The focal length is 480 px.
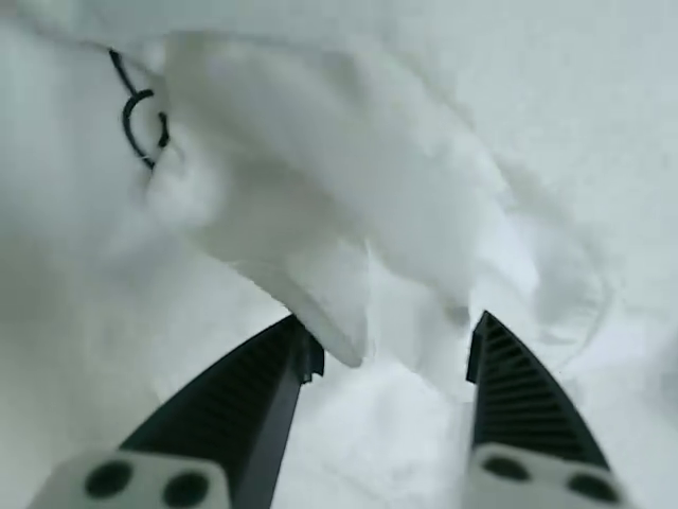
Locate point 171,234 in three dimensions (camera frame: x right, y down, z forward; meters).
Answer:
(-0.066, -0.007, 0.176)

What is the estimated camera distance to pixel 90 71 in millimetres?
162

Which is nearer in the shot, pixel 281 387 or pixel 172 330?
pixel 281 387

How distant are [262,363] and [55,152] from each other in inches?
4.64

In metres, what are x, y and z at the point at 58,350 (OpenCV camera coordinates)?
(-0.113, 0.037, 0.186)

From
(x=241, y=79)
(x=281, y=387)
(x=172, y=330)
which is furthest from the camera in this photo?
(x=172, y=330)

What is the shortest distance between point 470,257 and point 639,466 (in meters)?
0.128

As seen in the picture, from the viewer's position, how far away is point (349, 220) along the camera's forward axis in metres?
0.166

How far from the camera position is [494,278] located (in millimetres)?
174

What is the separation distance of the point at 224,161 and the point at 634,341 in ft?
0.568

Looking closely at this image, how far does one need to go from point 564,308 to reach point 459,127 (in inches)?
3.24

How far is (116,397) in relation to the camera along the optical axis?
7.55 inches

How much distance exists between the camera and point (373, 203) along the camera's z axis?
164mm

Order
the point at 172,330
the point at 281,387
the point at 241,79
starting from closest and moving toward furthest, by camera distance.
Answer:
the point at 281,387
the point at 241,79
the point at 172,330

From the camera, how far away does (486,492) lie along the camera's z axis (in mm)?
71

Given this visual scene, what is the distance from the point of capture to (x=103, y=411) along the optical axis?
19.3 centimetres

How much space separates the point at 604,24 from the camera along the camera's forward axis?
0.165 m

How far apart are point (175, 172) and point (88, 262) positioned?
5.1 centimetres

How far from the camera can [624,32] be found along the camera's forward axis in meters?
0.166

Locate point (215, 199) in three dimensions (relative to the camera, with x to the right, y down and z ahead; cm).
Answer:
(-4.7, -1.9, 16.6)

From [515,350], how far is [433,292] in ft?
0.205

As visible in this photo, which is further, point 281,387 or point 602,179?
point 602,179
